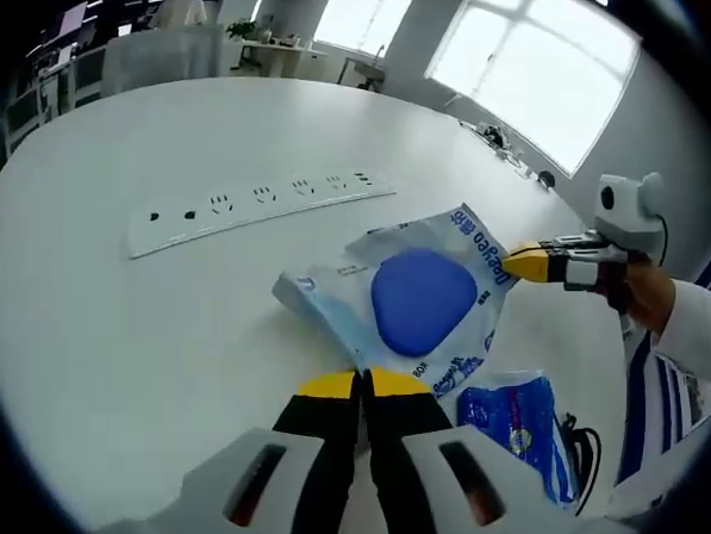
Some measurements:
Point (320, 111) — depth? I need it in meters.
~0.425 m.
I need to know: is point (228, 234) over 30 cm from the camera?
No.
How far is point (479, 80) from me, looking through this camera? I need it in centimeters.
~163.8 cm.
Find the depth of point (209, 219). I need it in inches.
~6.8 in.
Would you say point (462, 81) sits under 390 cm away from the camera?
Yes.
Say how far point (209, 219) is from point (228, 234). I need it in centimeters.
~2.3 cm.
